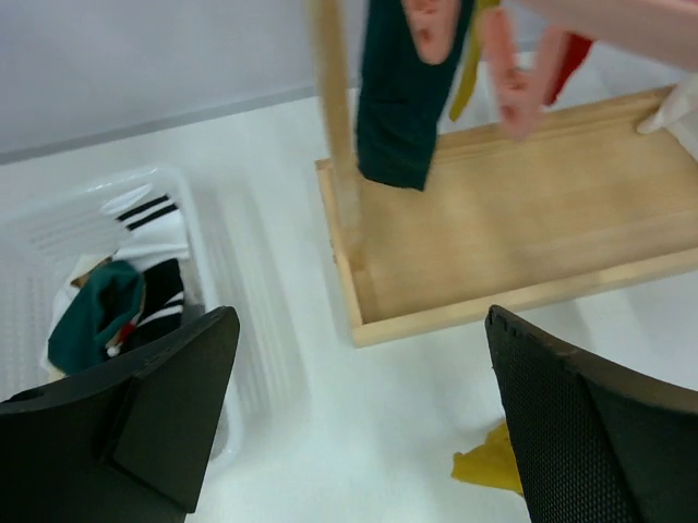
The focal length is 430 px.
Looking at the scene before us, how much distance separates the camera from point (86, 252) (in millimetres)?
548

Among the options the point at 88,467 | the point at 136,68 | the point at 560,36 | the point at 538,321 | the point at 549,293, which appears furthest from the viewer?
the point at 136,68

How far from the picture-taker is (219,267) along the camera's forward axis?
21.84 inches

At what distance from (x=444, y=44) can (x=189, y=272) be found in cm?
40.3

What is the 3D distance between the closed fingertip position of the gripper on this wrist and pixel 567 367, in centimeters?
7.4

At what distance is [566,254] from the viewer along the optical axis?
20.81 inches

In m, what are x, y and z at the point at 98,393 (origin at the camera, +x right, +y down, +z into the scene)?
(-0.045, 0.023, 0.075)

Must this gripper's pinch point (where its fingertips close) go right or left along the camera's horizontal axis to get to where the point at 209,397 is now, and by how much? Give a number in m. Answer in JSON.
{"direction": "left", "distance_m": 0.043}

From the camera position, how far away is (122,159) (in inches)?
24.65

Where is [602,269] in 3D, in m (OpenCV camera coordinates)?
(0.304, 0.009, 0.519)

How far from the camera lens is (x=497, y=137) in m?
0.560

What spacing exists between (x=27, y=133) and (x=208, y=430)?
72.1 cm

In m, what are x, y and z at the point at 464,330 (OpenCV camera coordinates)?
(0.130, 0.082, 0.507)

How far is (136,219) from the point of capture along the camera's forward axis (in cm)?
52.8

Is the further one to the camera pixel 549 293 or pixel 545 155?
pixel 545 155

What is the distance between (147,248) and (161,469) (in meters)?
0.464

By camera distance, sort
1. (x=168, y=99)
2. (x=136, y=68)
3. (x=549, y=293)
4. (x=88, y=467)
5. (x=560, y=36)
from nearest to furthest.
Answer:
(x=88, y=467)
(x=560, y=36)
(x=549, y=293)
(x=136, y=68)
(x=168, y=99)

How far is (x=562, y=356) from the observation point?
0.316 ft

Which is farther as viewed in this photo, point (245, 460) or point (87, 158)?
point (87, 158)

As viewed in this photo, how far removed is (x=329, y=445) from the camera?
47.1 centimetres

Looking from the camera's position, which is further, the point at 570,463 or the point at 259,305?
the point at 259,305

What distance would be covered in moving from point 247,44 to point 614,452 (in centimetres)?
63.1

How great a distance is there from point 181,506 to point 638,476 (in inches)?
3.96

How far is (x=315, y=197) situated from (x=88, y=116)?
36.8 cm

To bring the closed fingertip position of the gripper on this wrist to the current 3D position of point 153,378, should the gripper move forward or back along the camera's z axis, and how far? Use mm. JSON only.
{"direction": "back", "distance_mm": 58}

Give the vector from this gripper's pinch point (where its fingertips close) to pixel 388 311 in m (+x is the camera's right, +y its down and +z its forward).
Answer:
(0.040, 0.040, 0.368)

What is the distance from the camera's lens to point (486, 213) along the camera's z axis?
0.555m
